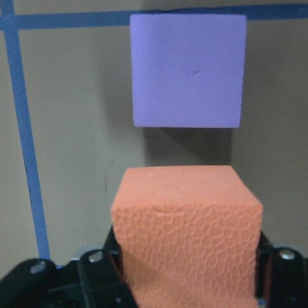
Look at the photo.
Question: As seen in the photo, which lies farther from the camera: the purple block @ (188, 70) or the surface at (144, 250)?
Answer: The purple block @ (188, 70)

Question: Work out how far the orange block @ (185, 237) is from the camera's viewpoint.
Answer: 11.8 centimeters

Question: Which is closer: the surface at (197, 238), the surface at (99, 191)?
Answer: The surface at (197, 238)

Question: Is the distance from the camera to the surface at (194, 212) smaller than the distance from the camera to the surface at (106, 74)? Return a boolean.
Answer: True

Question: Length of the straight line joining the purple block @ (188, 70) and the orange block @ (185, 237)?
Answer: 8.3 centimeters

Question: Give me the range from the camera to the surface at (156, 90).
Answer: 15.5 centimeters

